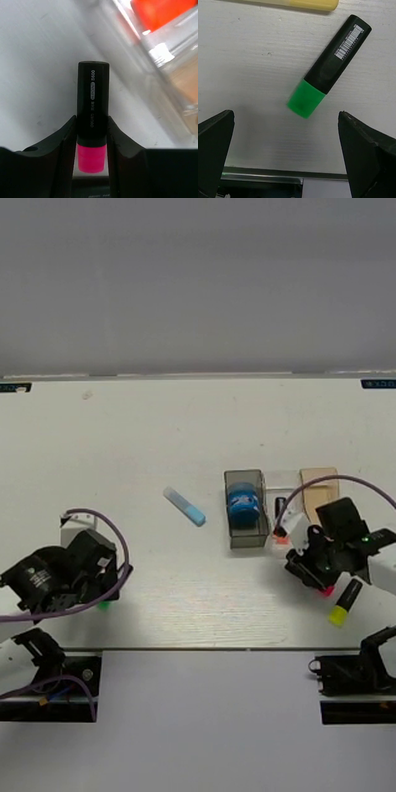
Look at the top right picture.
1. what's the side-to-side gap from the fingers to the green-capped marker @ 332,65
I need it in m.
Estimate: 0.041 meters right.
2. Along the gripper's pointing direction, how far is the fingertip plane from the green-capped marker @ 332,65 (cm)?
Around 5.4 centimeters forward.
